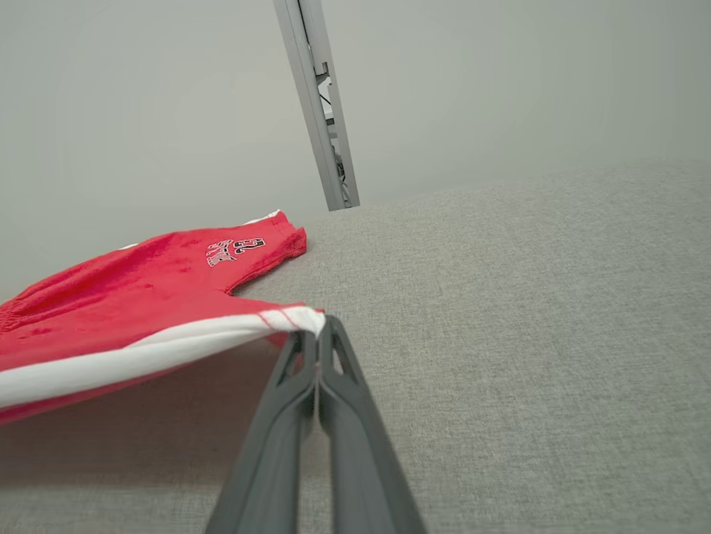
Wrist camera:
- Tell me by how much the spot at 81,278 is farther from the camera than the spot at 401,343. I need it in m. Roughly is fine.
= 0.10
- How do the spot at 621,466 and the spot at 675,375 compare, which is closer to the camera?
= spot at 621,466
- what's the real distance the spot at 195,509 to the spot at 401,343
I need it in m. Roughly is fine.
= 0.14
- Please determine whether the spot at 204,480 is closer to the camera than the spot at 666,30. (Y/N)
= Y
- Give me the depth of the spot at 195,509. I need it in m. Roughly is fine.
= 0.16
